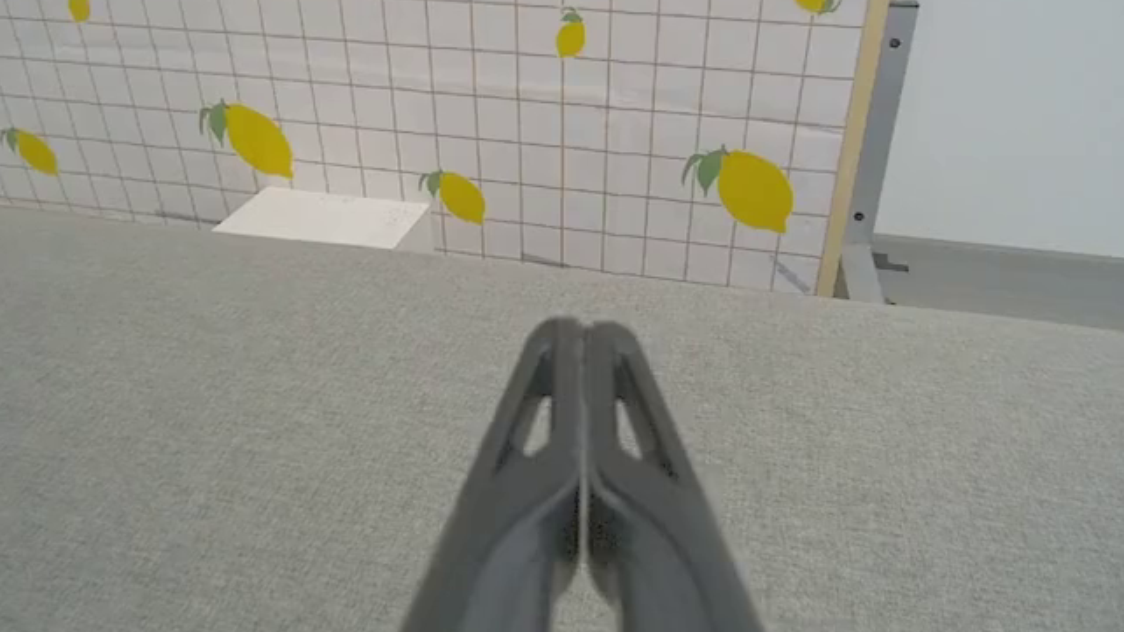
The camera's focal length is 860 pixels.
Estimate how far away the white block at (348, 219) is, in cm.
105.9
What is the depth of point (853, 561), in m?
0.287
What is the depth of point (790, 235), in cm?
94.6
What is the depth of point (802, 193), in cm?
92.1
